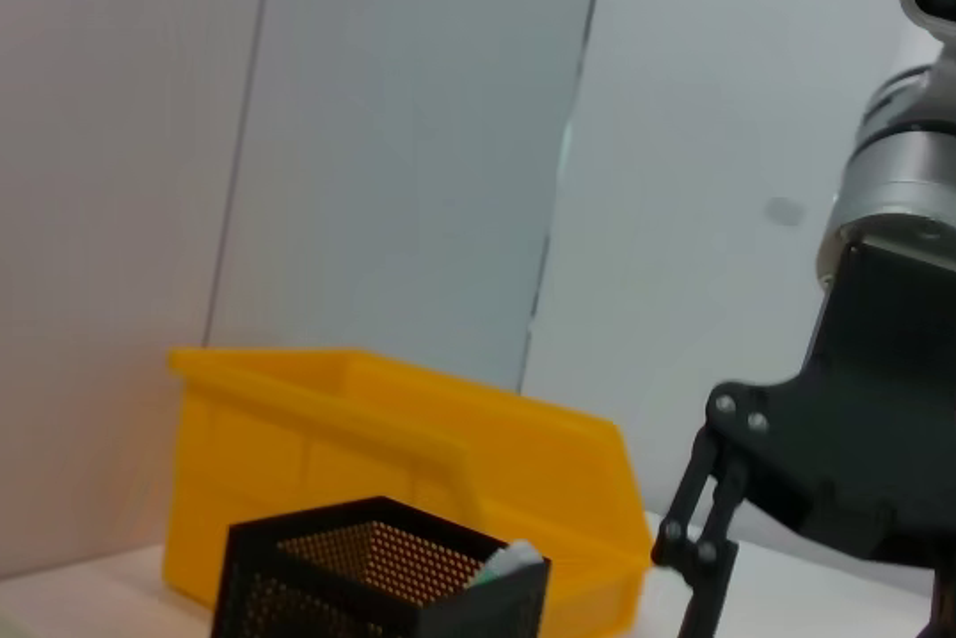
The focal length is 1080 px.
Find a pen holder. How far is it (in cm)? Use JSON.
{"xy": [350, 610], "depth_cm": 29.5}
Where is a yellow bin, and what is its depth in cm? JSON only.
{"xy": [288, 432], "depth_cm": 49.8}
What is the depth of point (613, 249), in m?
0.94
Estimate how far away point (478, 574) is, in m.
0.33
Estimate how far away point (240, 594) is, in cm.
31.6
